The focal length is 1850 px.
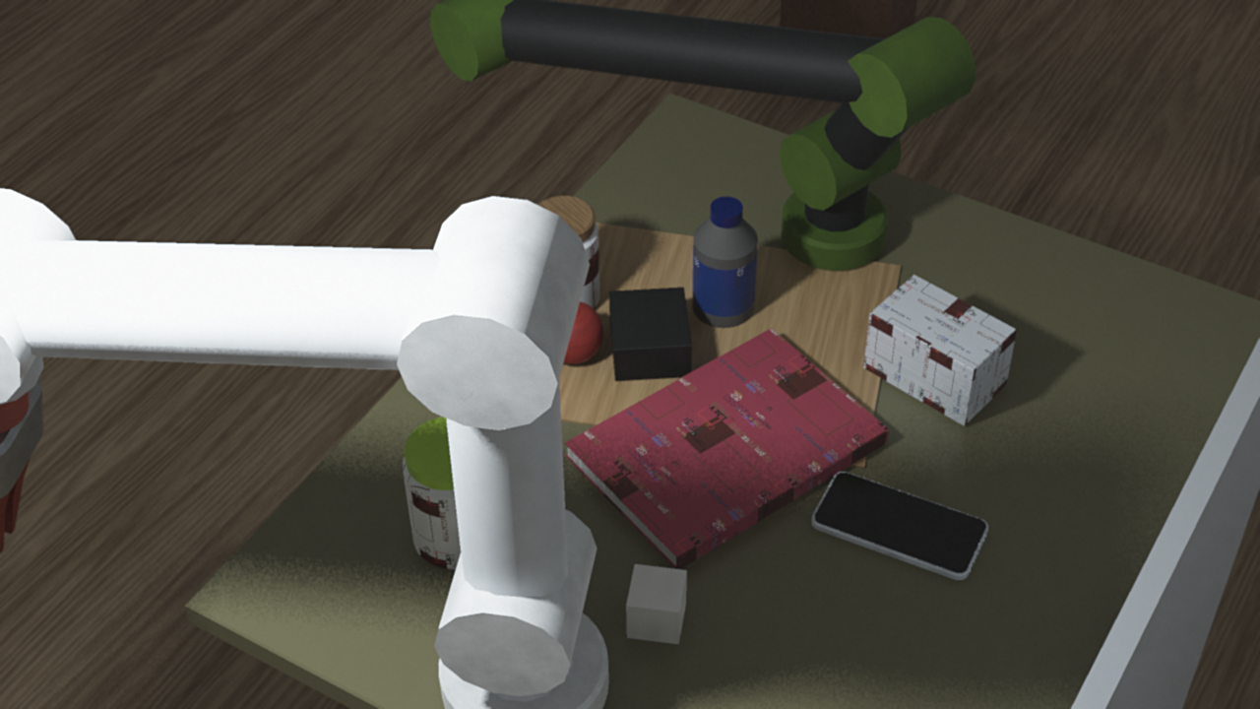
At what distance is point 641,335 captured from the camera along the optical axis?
5.565 ft

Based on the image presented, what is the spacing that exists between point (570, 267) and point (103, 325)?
30.6cm

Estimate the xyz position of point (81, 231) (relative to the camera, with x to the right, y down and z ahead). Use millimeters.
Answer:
(-911, -203, 3071)

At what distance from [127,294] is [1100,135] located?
2.351m

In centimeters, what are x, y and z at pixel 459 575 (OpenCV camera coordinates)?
(-12.7, 16.4, 137.5)

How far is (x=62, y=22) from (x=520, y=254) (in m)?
2.608

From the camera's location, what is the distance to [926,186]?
190.9 cm

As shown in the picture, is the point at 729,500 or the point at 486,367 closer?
the point at 486,367

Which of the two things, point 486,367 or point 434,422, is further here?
point 434,422

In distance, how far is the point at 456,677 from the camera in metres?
1.444

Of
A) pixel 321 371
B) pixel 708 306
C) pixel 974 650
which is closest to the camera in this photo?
pixel 974 650

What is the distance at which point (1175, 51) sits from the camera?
338.7cm

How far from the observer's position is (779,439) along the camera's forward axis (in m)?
1.636

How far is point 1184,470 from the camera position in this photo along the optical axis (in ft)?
5.356

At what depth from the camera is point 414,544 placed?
1569 millimetres

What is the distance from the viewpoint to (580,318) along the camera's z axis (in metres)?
1.696

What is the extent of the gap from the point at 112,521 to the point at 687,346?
125.3 centimetres
